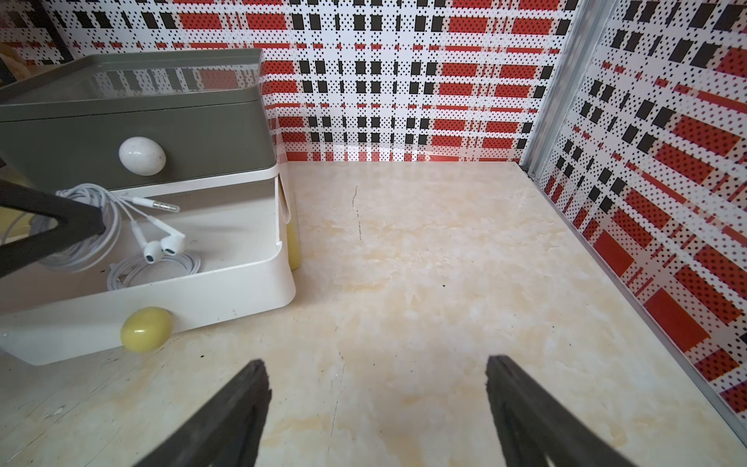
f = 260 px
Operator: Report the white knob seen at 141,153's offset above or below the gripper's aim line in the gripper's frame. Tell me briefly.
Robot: The gripper should go 1.8 in up.
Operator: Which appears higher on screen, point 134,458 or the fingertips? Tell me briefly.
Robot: In the photo, the fingertips appear higher than point 134,458.
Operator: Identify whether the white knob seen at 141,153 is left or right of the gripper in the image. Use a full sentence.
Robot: From the hand's current position, the white knob seen at 141,153 is to the left.
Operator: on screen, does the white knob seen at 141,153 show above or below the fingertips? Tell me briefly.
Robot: In the picture, the white knob seen at 141,153 is above the fingertips.
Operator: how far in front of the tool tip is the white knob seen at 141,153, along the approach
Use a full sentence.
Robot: Depth-wise, along the approach, the white knob seen at 141,153 lies in front of the fingers by 5.8 in.
